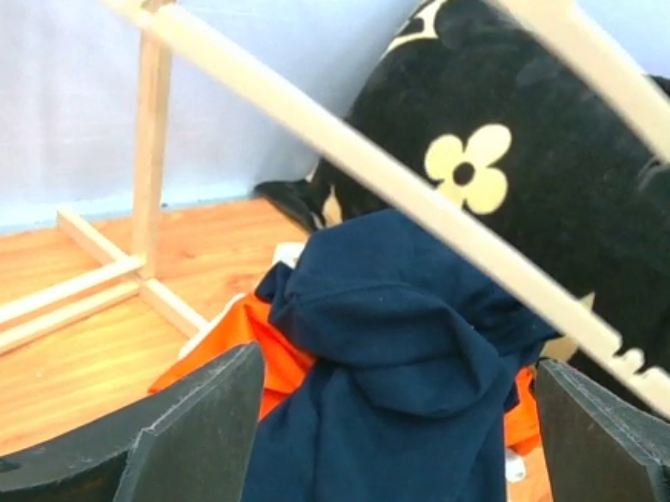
Operator: Which one is closer to the lens, the point at (484, 66) or the orange cloth at (242, 329), in this image?
Robot: the orange cloth at (242, 329)
Operator: Which sits further from the lens, the point at (146, 495) or the point at (524, 353)?
Robot: the point at (524, 353)
Operator: Where along the depth axis is the point at (429, 341), counting from the camera? Answer in inches.
Robot: 14.4 in
Operator: How much more distant from the viewpoint is the point at (25, 277) than the point at (664, 112)? Answer in inches.
Robot: 15.7 in
Operator: depth from camera for the point at (577, 481)
Answer in inches.
Robot: 4.2 in
Operator: Can you measure the orange cloth at (242, 329) to the point at (524, 353)? Answer in inches.
Robot: 7.7 in
